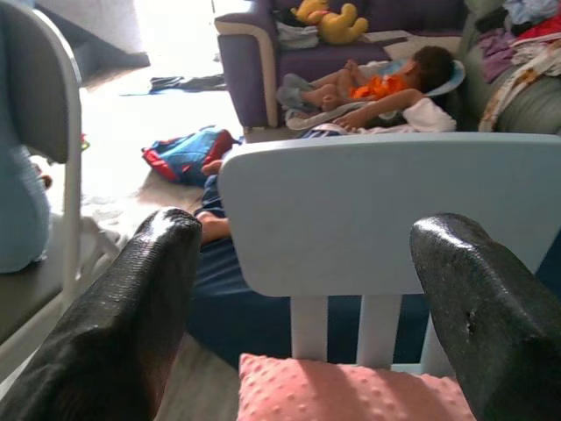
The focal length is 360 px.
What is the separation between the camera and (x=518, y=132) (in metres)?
0.948

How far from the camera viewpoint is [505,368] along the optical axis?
61 millimetres

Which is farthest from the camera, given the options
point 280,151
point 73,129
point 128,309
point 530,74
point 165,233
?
point 530,74

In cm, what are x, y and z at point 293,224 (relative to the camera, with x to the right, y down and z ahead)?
(0.9, 1.3, 36.9)

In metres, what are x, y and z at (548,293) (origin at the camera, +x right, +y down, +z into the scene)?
(0.046, 0.014, 0.063)

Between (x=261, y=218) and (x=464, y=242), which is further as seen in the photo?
(x=261, y=218)

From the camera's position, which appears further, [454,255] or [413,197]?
[413,197]

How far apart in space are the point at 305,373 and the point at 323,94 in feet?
3.361

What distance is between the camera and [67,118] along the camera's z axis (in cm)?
45.7

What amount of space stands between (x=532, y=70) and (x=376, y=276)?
908 mm

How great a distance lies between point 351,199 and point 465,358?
0.278 m

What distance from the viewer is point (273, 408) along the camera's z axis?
0.409 m

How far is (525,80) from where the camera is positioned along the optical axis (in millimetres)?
966

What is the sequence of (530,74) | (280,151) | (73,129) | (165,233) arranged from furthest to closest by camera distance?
(530,74) > (73,129) > (280,151) > (165,233)

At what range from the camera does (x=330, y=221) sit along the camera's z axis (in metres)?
0.364

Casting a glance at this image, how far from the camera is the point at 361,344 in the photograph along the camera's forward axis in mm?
478

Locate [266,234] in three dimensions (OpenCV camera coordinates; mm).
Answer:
(-19, 25, 379)

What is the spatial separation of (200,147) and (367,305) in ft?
3.611

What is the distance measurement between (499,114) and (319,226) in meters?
0.930

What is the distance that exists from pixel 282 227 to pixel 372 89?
1.040 metres

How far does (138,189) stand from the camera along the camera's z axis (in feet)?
4.624

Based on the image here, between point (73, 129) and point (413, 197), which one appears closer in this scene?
point (413, 197)

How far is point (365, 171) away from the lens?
33.1 centimetres
